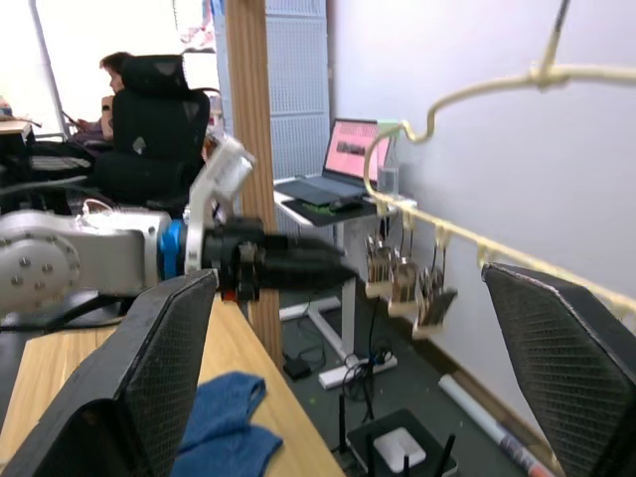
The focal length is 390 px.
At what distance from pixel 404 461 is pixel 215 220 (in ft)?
2.775

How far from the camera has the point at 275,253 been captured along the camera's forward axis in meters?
0.294

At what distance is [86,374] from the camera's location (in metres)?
0.063

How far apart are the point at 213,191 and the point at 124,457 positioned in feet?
0.794

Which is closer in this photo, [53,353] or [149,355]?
[149,355]

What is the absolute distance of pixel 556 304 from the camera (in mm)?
76

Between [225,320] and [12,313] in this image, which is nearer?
[12,313]

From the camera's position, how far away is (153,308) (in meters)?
0.077

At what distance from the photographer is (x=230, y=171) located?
28.9 centimetres

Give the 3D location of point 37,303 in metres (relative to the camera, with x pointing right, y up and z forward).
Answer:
(-0.187, -0.045, 0.254)

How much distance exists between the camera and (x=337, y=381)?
1.266m

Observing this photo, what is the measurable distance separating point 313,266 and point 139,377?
0.742 ft

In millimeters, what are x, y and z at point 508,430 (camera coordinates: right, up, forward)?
(529, -544, 1074)

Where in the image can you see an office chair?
(149, 108)

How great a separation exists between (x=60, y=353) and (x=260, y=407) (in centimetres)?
31.4

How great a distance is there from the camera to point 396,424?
1.014 meters

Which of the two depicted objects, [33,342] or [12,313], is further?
[33,342]

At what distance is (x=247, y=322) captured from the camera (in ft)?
1.977
